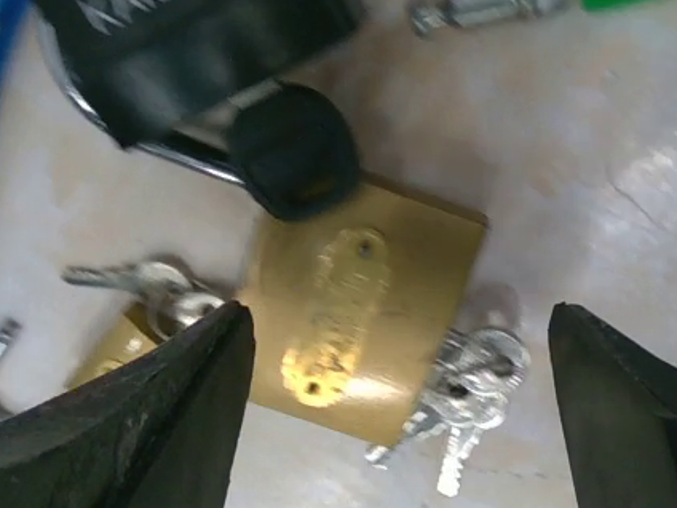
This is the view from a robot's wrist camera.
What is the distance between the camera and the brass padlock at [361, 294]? Roughly 15.0cm.
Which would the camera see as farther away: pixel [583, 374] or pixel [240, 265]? Pixel [240, 265].
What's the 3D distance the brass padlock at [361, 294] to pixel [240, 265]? Roughly 4.3cm.
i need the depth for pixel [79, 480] Roughly 7.6cm.
